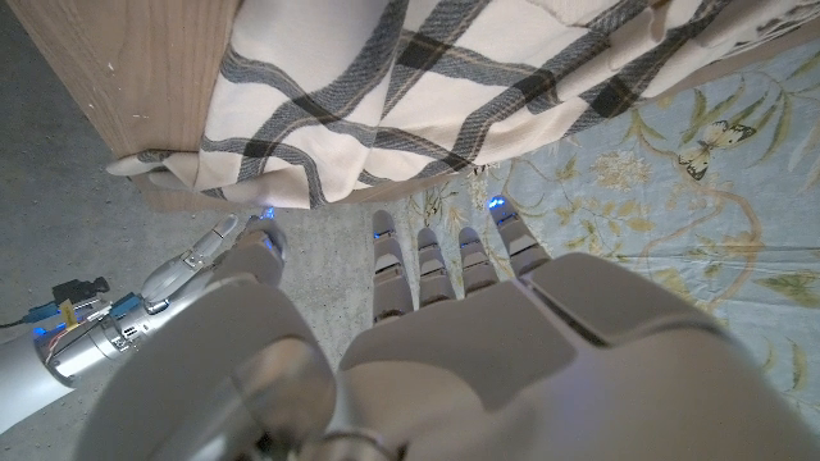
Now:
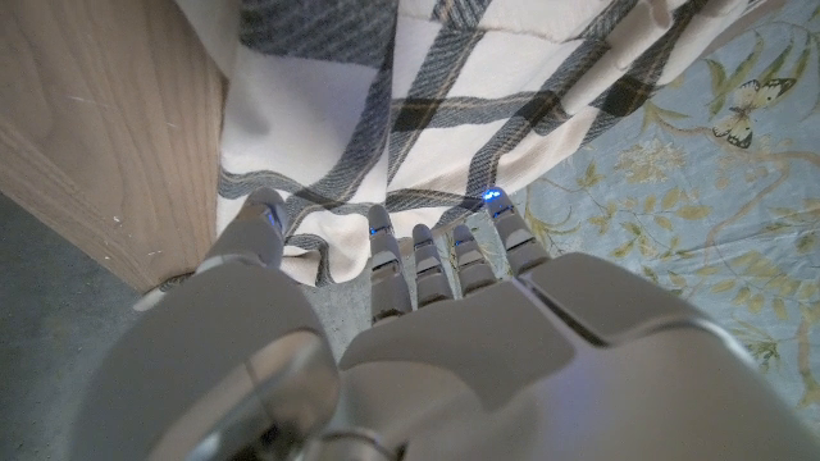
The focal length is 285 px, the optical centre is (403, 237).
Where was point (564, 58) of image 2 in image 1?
[568, 42]
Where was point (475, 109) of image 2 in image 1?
[478, 66]
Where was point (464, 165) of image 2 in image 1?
[457, 122]
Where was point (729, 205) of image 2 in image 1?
[669, 226]
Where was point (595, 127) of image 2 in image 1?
[580, 120]
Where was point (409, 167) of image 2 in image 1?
[405, 106]
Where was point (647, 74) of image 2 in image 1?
[636, 84]
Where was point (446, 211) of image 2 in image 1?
[430, 163]
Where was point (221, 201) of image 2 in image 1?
[221, 81]
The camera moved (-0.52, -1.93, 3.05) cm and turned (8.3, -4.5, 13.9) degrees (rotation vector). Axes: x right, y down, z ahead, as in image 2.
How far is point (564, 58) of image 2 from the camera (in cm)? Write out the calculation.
Same point in image 1: (568, 42)
Lens distortion: small, but non-square pixels can throw off triangulation
Estimated depth ≈ 25.7 cm
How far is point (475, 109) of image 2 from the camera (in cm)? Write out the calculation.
Same point in image 1: (478, 66)
Lens distortion: small, but non-square pixels can throw off triangulation
Estimated depth ≈ 27.7 cm
